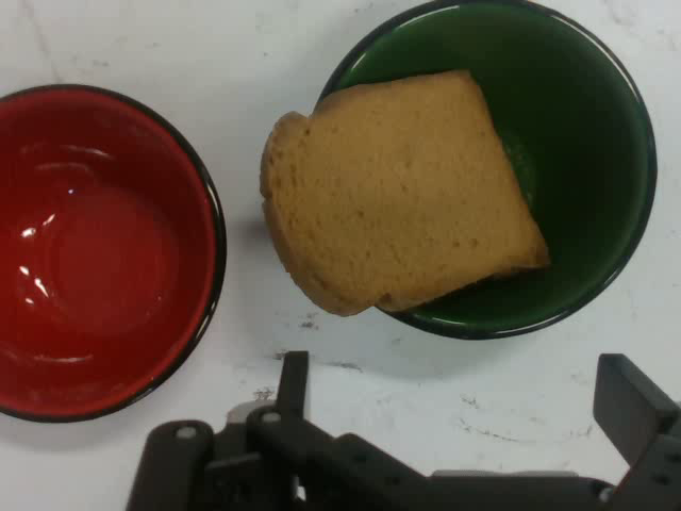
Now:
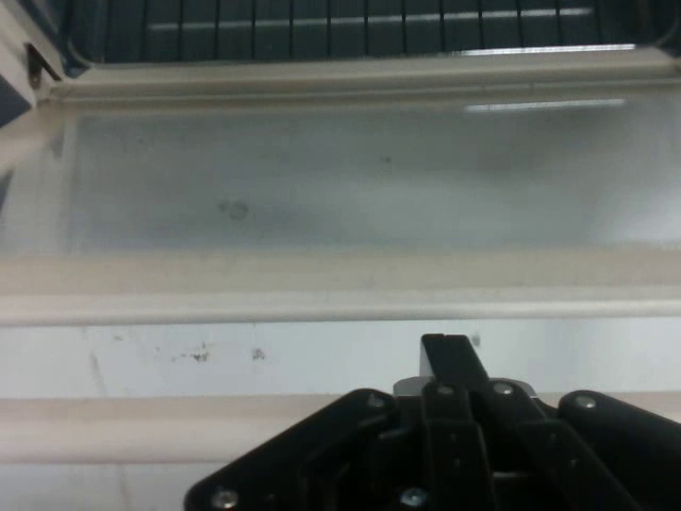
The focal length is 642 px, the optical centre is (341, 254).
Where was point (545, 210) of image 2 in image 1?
out of view
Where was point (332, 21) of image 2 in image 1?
out of view
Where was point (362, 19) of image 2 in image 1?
out of view
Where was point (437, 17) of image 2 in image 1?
out of view
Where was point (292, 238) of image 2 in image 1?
out of view
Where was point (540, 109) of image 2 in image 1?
out of view
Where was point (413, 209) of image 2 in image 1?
out of view
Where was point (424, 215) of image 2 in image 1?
out of view
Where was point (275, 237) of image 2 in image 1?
out of view
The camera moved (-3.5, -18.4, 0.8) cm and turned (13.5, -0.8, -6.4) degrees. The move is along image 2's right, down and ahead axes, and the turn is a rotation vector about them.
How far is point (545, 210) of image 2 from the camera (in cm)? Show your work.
Same point in image 1: out of view, so can't triangulate
Depth ≈ 40.9 cm
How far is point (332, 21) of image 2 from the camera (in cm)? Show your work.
Same point in image 1: out of view, so can't triangulate
Depth ≈ 44.3 cm
